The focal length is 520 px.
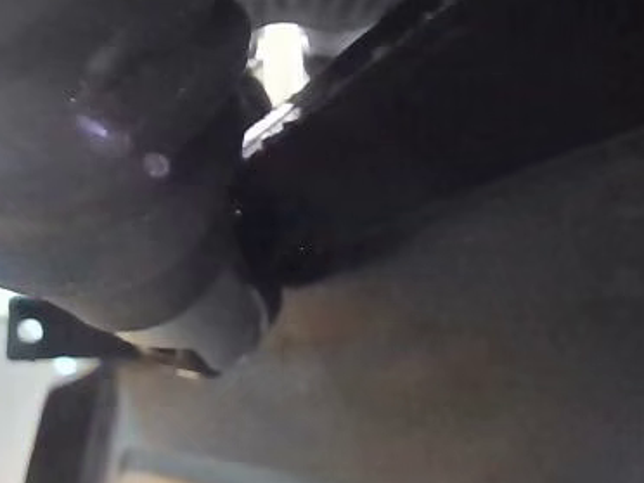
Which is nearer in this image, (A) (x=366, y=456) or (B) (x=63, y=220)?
(B) (x=63, y=220)

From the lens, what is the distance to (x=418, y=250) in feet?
0.296

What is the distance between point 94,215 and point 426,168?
0.164 feet

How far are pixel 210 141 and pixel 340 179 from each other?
2.2 cm

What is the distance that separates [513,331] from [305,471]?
87 mm

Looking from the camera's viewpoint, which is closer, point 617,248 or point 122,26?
point 122,26

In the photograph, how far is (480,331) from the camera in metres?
0.085

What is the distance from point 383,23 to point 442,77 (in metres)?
0.011

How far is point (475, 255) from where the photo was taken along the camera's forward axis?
8.5cm

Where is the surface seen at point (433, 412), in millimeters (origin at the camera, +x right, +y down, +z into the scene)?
(18, 29, 91)

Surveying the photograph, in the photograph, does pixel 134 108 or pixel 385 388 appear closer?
pixel 134 108

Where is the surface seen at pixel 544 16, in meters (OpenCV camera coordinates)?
(0.026, -0.026, 0.064)

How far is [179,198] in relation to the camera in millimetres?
74

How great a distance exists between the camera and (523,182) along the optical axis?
0.082 m

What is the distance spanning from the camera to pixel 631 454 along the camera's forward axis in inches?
2.83

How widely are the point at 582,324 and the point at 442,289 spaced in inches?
0.78

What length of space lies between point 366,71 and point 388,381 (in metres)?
0.054

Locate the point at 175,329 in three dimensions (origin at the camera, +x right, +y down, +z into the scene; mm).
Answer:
(-26, 16, 90)

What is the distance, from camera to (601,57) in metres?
0.068

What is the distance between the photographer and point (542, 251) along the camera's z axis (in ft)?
0.262

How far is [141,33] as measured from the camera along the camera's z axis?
0.056 metres
